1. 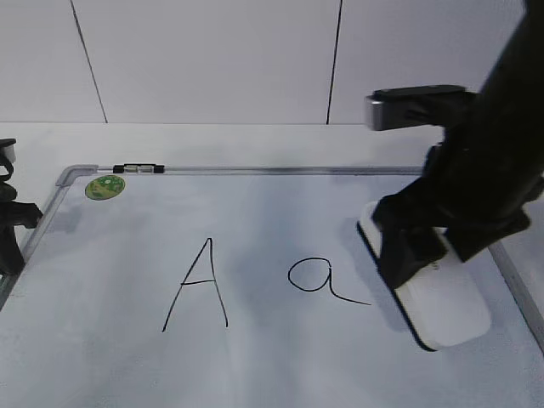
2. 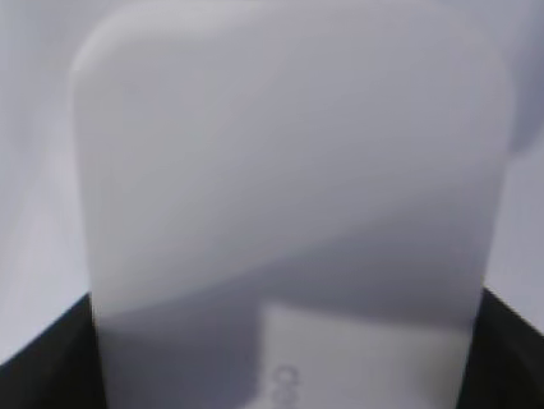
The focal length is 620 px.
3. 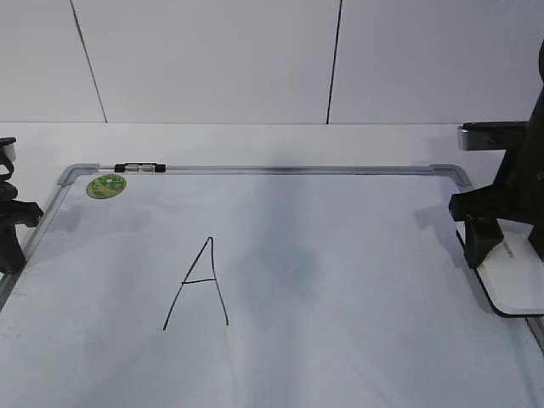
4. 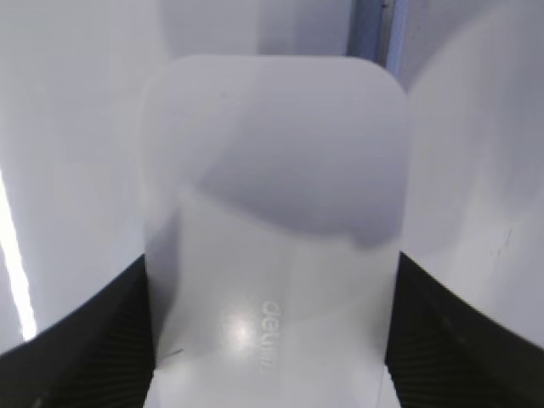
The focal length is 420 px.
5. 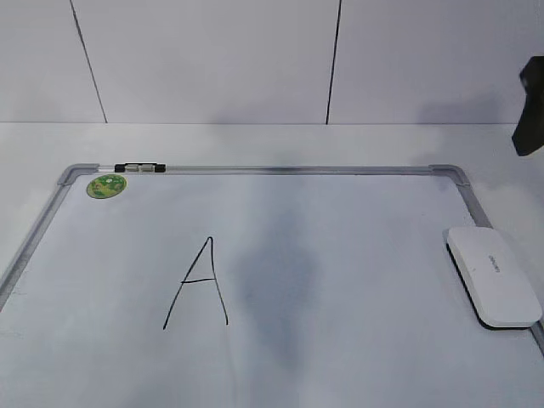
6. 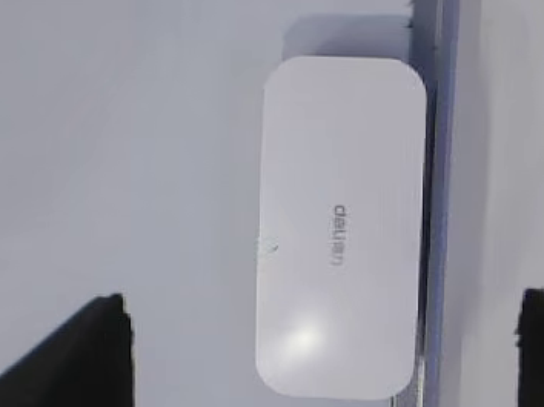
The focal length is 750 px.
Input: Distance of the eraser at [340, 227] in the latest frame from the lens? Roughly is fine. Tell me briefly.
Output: 0.28 metres, roughly.
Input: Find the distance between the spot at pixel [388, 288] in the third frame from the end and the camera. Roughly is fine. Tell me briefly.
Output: 0.10 metres, roughly.
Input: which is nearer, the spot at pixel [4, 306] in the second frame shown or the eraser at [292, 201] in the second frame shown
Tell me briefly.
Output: Should be the eraser at [292, 201] in the second frame shown.
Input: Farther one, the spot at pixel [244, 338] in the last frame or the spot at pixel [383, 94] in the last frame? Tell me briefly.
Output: The spot at pixel [244, 338] in the last frame is the farther one.
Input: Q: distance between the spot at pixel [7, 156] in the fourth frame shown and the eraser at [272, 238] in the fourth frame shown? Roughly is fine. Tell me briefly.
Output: My estimate is 0.12 metres.
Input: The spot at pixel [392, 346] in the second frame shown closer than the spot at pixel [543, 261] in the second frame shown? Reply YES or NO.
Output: YES
